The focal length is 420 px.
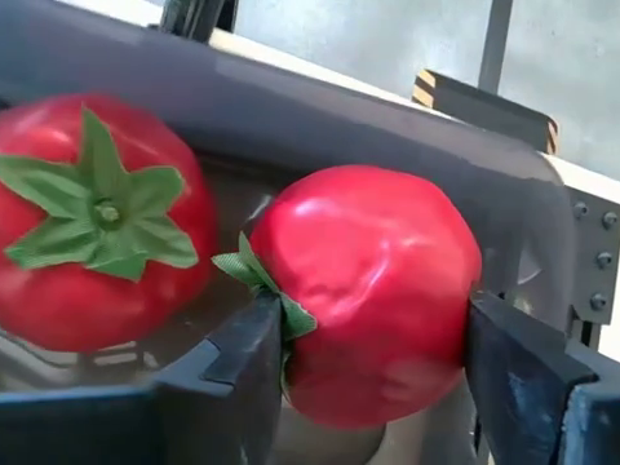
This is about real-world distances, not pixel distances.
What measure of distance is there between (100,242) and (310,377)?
0.06 m

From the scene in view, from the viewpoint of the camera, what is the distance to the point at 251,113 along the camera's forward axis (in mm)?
163

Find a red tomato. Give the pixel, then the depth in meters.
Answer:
(363,291), 0.091 meters

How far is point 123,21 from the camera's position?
0.15 meters

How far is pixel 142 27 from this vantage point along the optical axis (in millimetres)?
156

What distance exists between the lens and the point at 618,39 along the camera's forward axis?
134.0 centimetres

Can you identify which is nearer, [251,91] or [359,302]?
[359,302]

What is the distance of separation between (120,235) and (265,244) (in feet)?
0.11

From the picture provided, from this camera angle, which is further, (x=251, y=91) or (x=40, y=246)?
(x=251, y=91)

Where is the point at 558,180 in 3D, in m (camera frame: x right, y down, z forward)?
(0.117, -0.025, 0.187)

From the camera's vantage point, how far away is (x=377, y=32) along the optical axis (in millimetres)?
1131

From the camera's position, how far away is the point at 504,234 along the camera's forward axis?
183mm

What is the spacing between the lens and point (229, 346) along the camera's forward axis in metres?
0.07

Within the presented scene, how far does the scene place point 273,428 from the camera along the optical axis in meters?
0.09

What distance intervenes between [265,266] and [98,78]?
100 mm

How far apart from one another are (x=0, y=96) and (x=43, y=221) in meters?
0.09

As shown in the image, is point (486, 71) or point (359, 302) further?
point (486, 71)

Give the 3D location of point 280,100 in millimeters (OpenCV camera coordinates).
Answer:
(-11, -51, 165)
